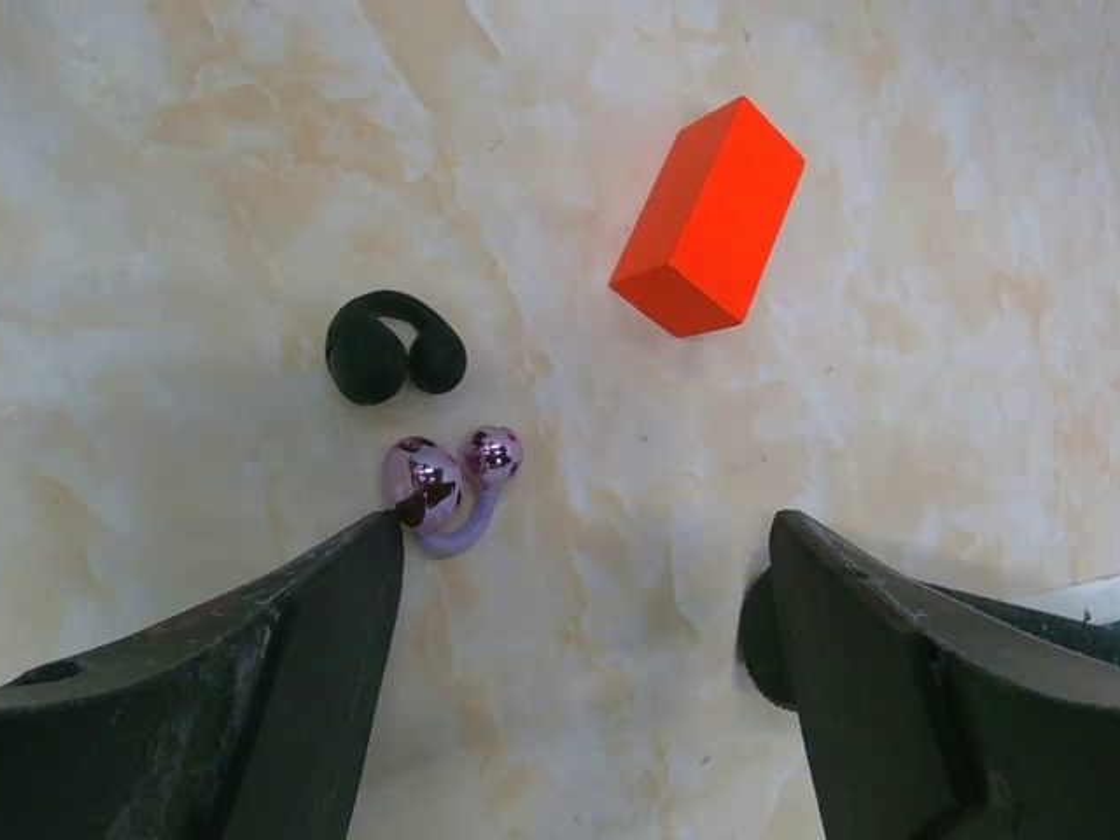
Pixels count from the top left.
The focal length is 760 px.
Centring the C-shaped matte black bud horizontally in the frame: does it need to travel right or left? right
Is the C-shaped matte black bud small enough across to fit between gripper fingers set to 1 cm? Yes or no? no
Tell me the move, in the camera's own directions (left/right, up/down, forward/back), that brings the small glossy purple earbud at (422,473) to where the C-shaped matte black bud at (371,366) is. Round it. left by 1 cm / up by 2 cm / back by 1 cm
